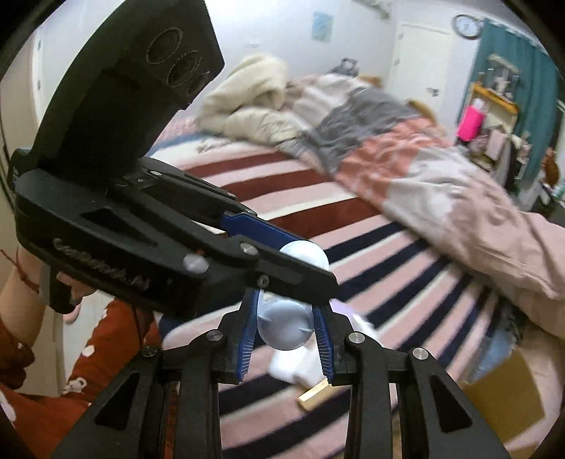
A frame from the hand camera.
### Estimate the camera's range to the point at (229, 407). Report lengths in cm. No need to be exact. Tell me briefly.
The estimated depth of the point at (229, 407) from the camera is 20 centimeters.

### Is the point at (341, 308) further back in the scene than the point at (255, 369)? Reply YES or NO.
YES.

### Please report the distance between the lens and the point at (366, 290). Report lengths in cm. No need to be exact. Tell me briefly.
The point at (366, 290) appears at a camera distance of 33 centimeters.

